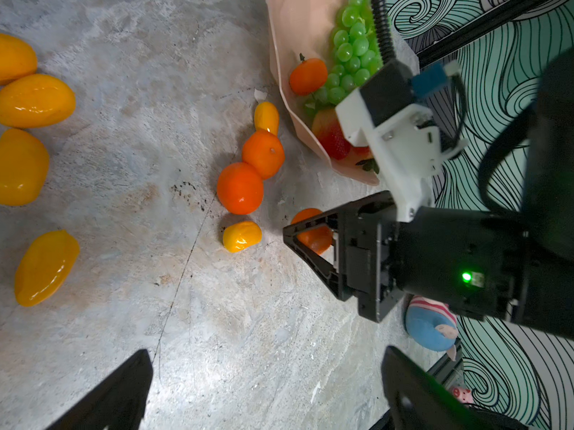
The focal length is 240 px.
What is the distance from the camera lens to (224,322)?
20.5cm

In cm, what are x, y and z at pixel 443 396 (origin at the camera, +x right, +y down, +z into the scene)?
(4.3, 4.7, 7.0)

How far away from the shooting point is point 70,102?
136 mm

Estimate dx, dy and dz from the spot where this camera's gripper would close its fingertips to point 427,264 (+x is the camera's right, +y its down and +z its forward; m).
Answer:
(0.090, -0.026, 0.056)

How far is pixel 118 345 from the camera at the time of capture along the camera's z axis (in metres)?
0.15

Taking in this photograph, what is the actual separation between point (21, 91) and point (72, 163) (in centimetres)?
4.1

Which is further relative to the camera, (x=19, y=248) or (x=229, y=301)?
(x=229, y=301)

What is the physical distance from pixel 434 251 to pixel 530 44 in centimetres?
74.8

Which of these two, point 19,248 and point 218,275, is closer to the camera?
point 19,248

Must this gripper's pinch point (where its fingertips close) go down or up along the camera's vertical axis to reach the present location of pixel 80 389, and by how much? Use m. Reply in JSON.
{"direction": "down", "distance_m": 0.046}

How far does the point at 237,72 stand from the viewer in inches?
9.85

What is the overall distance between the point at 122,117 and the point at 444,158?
0.723ft

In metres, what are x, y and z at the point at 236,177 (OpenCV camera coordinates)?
(-0.043, -0.029, 0.200)

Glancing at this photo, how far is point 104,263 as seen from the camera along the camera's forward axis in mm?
151

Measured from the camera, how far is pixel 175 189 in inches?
7.49

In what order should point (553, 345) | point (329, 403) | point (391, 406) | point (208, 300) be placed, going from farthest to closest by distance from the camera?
point (553, 345), point (329, 403), point (208, 300), point (391, 406)

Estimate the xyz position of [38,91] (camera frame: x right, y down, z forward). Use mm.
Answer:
(-137, -64, 123)

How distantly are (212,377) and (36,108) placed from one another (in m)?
0.21

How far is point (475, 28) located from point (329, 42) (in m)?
0.57

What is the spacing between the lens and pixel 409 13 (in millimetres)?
620

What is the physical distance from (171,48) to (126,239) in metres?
0.16

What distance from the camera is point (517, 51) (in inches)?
24.14

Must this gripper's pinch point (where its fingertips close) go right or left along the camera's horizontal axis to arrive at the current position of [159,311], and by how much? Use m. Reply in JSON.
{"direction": "left", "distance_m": 0.086}

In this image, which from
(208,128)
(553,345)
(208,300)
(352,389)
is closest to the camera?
(208,300)

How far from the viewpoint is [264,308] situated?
0.24m

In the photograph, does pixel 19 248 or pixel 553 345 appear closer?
pixel 19 248

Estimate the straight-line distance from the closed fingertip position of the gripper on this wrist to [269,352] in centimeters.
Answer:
16.1
